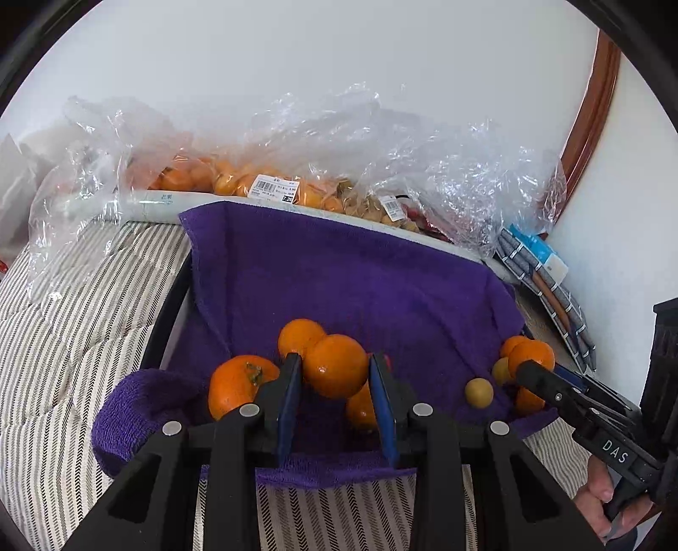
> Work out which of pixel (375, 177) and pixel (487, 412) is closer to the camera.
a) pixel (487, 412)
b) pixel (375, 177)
a
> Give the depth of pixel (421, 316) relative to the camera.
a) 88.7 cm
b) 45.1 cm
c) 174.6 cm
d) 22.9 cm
d
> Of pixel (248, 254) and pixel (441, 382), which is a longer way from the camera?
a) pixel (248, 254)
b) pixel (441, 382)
a
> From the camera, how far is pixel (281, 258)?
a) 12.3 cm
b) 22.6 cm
b
